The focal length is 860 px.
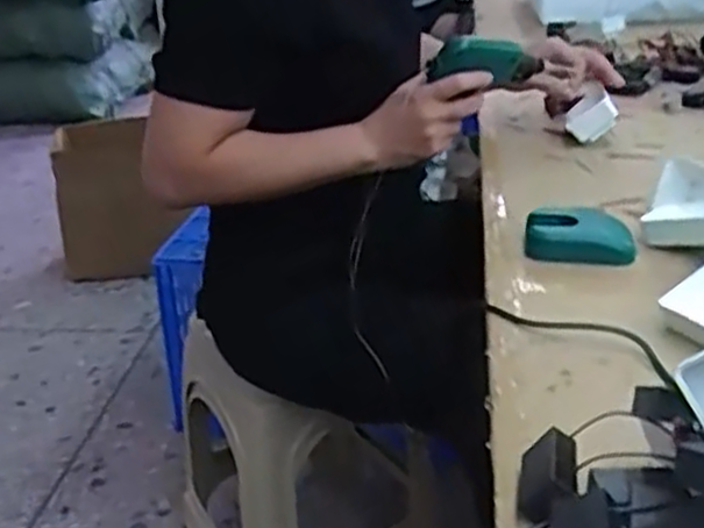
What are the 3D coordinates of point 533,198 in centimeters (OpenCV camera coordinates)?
(18.0, -6.5, 87.2)

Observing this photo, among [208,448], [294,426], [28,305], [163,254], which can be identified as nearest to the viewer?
[294,426]

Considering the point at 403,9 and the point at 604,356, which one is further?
the point at 403,9

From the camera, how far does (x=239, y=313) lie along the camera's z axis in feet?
3.444

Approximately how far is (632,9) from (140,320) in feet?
4.660

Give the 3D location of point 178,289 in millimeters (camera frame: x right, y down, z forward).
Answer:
(-363, 52, 1794)

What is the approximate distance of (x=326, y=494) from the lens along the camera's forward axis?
1743mm

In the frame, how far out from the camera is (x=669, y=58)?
1.268m

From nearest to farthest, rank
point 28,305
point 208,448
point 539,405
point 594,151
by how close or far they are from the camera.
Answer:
point 539,405, point 594,151, point 208,448, point 28,305

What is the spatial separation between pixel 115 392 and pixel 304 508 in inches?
23.82

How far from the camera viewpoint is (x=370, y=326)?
1.076m

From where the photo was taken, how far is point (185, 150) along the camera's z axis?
846mm

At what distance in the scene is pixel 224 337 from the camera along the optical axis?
1.070 meters

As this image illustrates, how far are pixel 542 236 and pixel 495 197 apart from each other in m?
0.129

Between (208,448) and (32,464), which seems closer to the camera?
(208,448)

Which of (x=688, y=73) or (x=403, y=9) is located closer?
(x=403, y=9)

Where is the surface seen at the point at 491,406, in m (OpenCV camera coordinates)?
(0.092, 0.094, 0.575)

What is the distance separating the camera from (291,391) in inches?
42.38

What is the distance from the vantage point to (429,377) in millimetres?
1052

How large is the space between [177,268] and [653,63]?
99.2 cm

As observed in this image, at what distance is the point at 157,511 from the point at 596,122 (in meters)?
1.130

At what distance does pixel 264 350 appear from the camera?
1.055 m

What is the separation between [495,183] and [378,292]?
230 millimetres
